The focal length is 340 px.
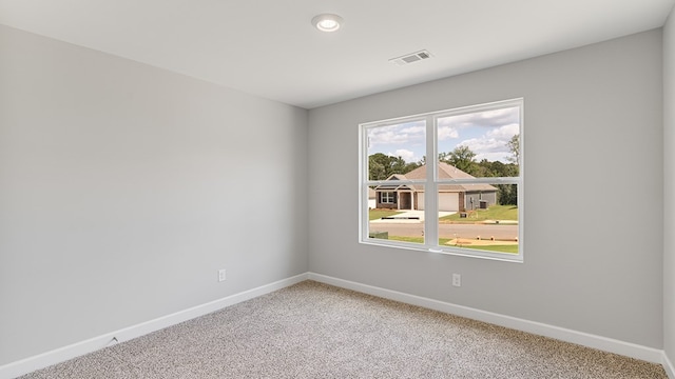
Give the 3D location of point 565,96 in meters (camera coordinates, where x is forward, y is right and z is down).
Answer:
(2.73, 1.83, -0.75)

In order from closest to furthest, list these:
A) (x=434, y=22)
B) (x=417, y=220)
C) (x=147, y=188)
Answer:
(x=434, y=22), (x=147, y=188), (x=417, y=220)

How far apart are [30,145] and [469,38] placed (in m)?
3.22

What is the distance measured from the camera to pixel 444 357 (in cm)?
251

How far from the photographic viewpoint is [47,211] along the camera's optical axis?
244 cm

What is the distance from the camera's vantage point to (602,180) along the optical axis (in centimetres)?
258

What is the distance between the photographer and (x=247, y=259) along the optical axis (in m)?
3.85

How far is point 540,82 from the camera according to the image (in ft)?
9.35

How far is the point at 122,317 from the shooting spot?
2.82 m

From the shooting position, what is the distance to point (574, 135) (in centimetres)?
270

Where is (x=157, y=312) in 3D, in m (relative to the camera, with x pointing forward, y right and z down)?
(3.06, -1.61, 1.10)

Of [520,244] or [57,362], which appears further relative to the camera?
[520,244]

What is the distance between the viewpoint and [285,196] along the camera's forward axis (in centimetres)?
433

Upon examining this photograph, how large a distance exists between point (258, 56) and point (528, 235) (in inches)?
108

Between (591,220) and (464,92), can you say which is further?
(464,92)

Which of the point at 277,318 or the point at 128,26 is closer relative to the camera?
the point at 128,26

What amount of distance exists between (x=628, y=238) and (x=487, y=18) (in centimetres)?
188

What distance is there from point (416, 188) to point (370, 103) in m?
1.13

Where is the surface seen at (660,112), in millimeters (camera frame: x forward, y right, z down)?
(2371, 2250, -540)

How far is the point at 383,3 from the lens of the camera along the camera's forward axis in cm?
205

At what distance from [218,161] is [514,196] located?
9.56ft

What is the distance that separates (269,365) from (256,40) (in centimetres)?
236

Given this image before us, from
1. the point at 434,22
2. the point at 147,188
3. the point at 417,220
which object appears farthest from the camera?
the point at 417,220
